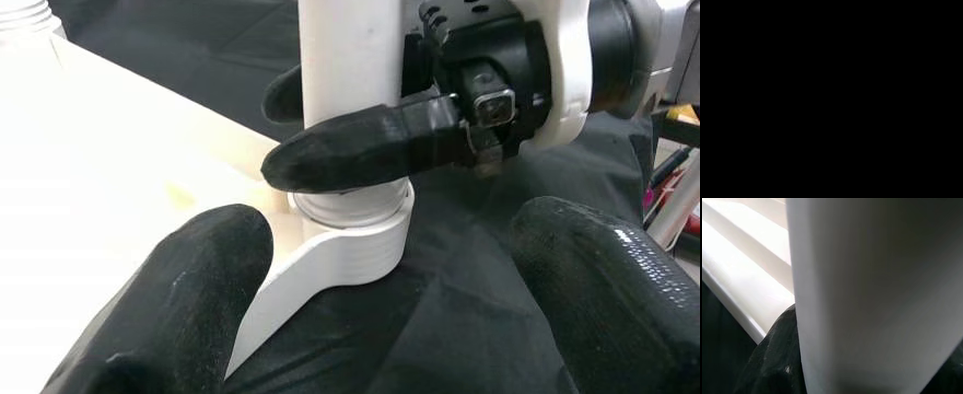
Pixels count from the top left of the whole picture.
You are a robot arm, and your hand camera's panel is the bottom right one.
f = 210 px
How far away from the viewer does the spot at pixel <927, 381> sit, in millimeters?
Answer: 62 mm.
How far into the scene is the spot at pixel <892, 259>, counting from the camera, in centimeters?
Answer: 4.9 cm.
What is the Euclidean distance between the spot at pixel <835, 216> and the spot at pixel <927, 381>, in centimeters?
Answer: 5.2 cm.
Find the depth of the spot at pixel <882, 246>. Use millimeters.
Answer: 48 mm.
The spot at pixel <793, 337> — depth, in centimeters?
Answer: 6.4 cm.
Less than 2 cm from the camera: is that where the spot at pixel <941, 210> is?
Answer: No.
